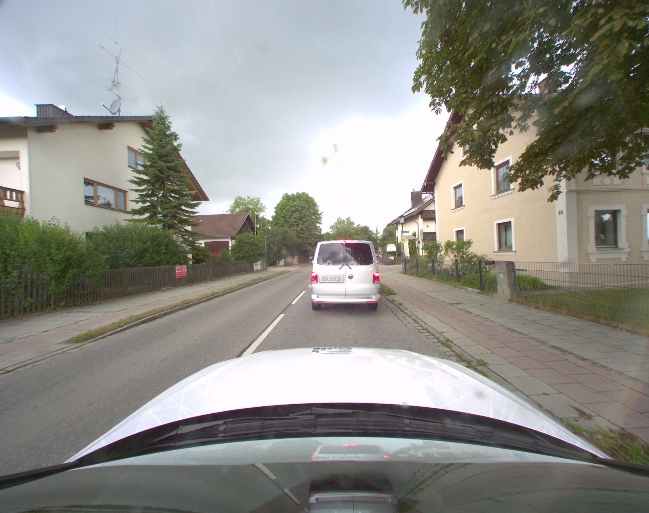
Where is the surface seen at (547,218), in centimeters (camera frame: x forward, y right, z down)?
(942, 846, -141)

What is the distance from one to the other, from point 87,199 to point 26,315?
9.27m

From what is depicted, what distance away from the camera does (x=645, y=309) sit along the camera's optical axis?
5090 millimetres

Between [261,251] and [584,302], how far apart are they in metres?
21.3

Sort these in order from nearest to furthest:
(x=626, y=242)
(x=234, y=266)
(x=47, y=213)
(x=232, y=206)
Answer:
(x=626, y=242) → (x=47, y=213) → (x=234, y=266) → (x=232, y=206)

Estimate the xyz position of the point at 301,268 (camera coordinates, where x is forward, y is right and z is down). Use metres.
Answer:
(30.26, -3.46, 1.71)

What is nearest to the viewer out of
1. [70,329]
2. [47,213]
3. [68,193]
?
[70,329]

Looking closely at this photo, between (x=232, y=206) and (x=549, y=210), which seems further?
(x=232, y=206)

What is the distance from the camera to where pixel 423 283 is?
1148 centimetres

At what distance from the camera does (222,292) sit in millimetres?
10015

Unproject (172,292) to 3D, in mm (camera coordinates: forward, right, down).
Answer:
(10267, -6603, 1580)

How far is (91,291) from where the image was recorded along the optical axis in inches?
308

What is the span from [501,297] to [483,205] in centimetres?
761

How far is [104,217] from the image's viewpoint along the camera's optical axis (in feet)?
42.7

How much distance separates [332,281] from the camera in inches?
245

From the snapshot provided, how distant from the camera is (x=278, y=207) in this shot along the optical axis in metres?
48.6

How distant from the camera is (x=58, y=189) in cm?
1087

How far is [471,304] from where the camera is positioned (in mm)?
6796

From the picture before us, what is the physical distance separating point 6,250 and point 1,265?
43 centimetres

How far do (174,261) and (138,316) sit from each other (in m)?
6.94

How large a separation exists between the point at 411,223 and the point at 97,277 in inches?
1465

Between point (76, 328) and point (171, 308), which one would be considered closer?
point (76, 328)

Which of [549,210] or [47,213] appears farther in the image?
[47,213]
